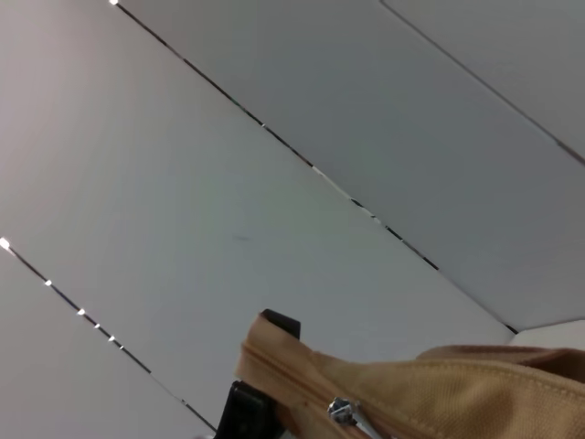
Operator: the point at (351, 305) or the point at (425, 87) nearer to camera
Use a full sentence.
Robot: The point at (351, 305) and the point at (425, 87) differ in depth, and the closer of them is the point at (425, 87).
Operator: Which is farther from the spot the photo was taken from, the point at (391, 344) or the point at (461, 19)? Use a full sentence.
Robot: Checking the point at (391, 344) against the point at (461, 19), the farther from the camera turns out to be the point at (391, 344).
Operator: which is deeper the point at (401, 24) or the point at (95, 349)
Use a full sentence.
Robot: Of the point at (401, 24) and the point at (95, 349), the more distant from the viewpoint is the point at (95, 349).
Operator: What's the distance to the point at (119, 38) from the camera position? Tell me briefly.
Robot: The depth at the point at (119, 38) is 93.9 centimetres.
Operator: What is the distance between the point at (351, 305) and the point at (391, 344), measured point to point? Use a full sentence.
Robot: As the crow flies, the point at (351, 305) to the point at (391, 344) is 8.8 centimetres.
